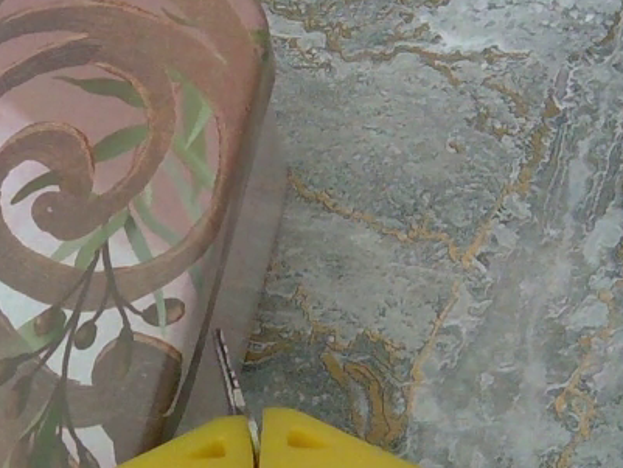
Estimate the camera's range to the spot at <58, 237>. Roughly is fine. 4 in
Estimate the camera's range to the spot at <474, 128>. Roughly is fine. 7 in
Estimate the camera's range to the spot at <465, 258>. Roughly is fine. 7 in
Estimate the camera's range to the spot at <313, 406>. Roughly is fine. 7 in
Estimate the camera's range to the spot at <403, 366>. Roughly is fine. 7 in
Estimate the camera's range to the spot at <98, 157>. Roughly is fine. 4 in
